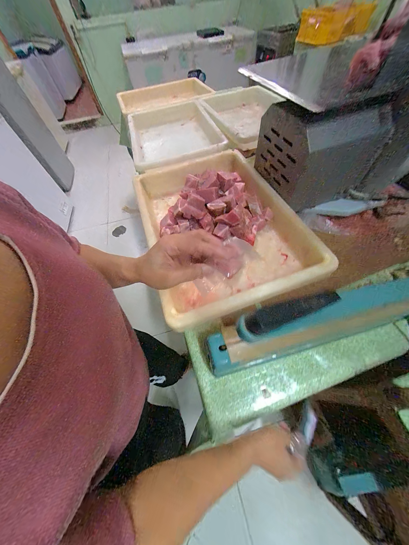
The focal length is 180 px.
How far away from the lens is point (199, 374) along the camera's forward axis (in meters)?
0.415

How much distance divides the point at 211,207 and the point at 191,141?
2.412 ft

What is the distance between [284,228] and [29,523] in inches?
24.38

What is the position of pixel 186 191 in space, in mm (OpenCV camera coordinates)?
(-63, -284, 637)

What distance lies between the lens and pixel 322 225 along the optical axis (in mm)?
568

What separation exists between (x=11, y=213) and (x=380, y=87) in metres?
0.648

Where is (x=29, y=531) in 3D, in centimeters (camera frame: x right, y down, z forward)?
(-11.3, 16.7, 11.7)

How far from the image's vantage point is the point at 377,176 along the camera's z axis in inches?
20.15

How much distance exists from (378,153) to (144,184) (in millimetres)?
719

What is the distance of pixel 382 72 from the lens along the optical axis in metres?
0.338

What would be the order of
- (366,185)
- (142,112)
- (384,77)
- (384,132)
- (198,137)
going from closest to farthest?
(384,77) < (384,132) < (366,185) < (198,137) < (142,112)

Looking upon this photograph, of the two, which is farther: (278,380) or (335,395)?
(335,395)

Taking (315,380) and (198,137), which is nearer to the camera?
(315,380)

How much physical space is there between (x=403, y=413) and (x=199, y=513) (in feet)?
1.255

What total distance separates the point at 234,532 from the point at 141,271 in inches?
53.92

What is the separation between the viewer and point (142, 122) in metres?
1.263

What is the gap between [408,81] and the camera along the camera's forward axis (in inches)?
14.00

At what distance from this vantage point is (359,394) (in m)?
0.451

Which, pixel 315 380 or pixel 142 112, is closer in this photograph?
pixel 315 380

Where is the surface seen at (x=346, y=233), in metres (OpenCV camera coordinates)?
(0.443, -0.121, 0.565)

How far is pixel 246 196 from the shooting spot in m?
0.557

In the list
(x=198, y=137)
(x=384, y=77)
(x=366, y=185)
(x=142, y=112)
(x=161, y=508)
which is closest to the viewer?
(x=161, y=508)

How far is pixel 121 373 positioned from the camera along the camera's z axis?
21.7 cm
